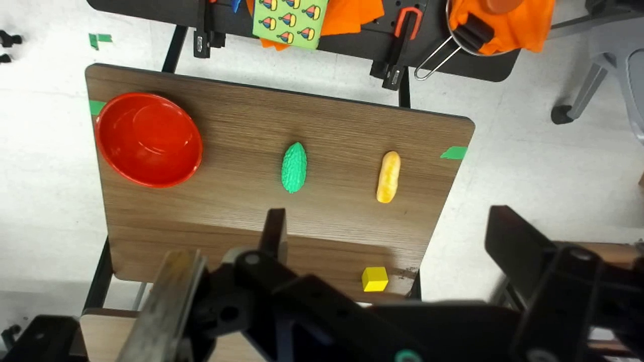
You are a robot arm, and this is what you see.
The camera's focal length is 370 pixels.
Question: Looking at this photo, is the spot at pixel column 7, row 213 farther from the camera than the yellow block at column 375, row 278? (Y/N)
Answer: Y.

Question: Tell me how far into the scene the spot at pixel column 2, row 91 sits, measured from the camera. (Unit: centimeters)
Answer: Around 124.4 centimeters.

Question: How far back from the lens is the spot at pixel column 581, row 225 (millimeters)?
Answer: Around 1662 millimeters.

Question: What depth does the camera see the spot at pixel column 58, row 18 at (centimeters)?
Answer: Around 113.7 centimeters.

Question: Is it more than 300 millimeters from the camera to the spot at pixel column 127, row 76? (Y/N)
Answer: Y.

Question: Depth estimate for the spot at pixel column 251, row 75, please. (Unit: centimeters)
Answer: Around 122.1 centimeters.

